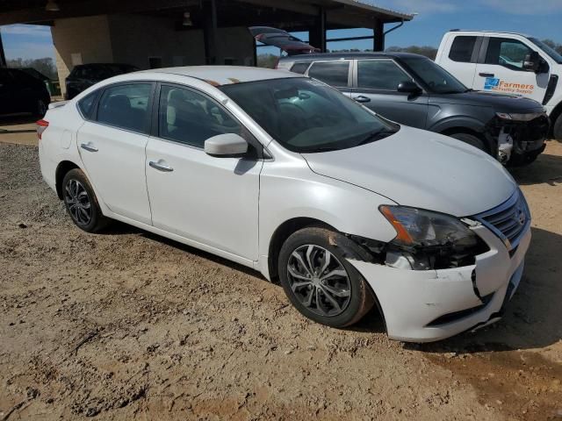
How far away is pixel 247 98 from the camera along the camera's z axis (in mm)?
3559

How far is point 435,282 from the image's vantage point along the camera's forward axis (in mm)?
2586

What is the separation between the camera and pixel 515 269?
116 inches

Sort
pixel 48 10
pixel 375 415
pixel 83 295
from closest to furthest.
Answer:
1. pixel 375 415
2. pixel 83 295
3. pixel 48 10

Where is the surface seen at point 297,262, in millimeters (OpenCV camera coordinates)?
(106, 342, 3119)

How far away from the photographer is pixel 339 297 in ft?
9.75

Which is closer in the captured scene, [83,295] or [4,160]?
[83,295]

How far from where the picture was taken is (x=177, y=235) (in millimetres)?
3906

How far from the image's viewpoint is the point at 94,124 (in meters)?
4.48

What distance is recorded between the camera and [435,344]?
2.94 metres

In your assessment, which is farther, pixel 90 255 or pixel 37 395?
pixel 90 255

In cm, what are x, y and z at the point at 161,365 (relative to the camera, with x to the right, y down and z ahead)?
(-71, 91, 281)

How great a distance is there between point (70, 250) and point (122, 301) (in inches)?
51.3

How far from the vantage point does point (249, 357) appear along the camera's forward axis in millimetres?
2871

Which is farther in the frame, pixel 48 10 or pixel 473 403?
pixel 48 10

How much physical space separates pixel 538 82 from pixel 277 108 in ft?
23.6

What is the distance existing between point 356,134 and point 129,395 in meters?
2.37

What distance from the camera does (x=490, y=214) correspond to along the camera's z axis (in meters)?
2.80

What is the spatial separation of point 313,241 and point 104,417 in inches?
58.9

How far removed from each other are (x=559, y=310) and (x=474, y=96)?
3982mm

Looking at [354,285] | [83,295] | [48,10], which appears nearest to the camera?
[354,285]

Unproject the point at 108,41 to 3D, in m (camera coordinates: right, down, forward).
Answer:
(-7.05, -6.90, 19.48)

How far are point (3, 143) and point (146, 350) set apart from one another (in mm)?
9805
